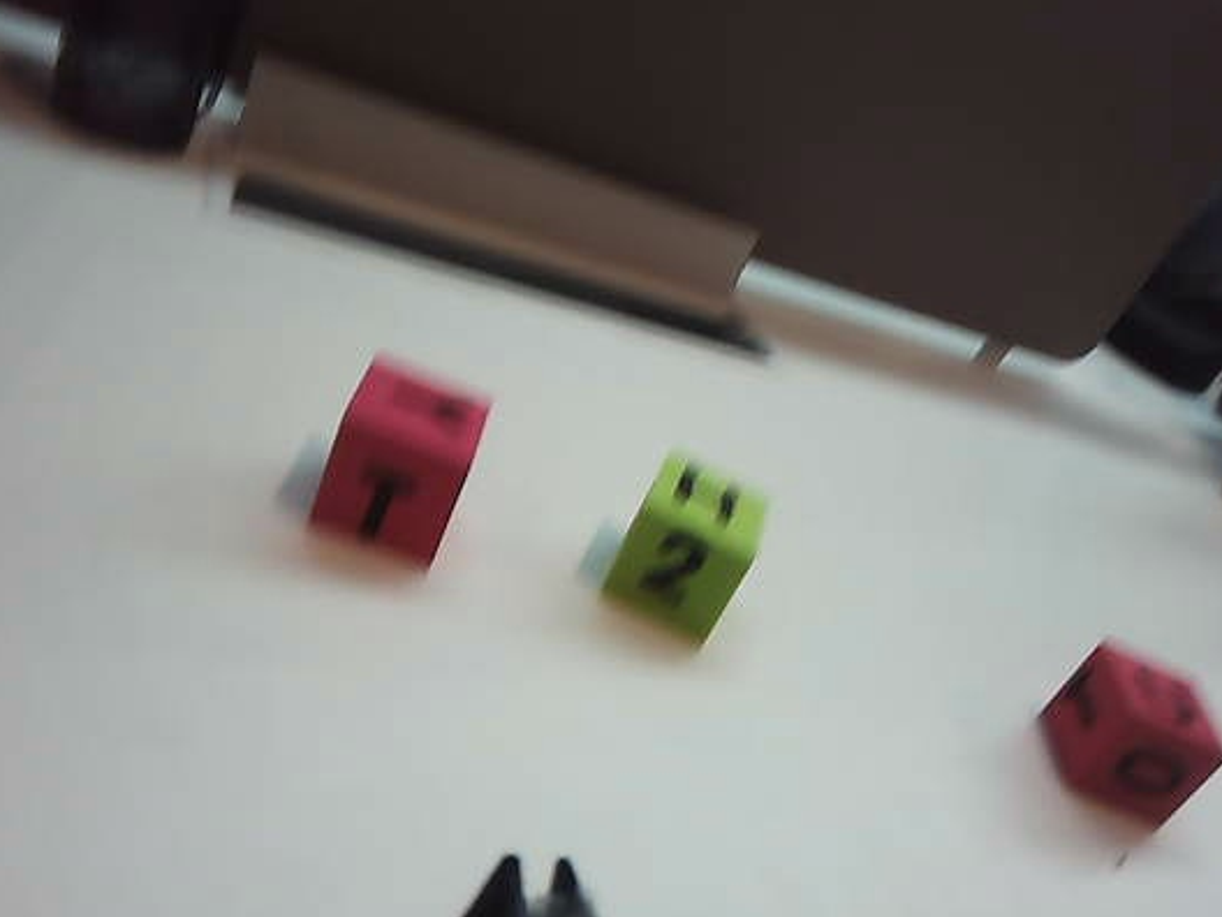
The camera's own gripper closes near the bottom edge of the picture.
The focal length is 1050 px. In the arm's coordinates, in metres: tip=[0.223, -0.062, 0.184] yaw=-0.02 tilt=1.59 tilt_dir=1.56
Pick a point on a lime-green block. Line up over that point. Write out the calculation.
Lime-green block: at (690, 545)
Where the gripper would land: below the image
Offset right in the image ≈ 0.077 m
Offset up in the image ≈ 0.298 m
Image right, in the arm's axes = (cos(yaw), sin(yaw)) = (cos(-0.02), sin(-0.02)) = (1.000, -0.020)
Image up, in the arm's axes = (-sin(yaw), cos(yaw)) = (0.020, 1.000)
Move = offset right · image right + offset up · image up = 0.077 · (1.000, -0.020) + 0.298 · (0.020, 1.000) = (0.083, 0.296) m
Target = tip + move = (0.223, -0.062) + (0.083, 0.296) = (0.306, 0.234) m
Length of the move = √(0.083² + 0.296²) = 0.307 m
Lined up already (within 0.02 m)? 0.307 ≥ 0.02, so no
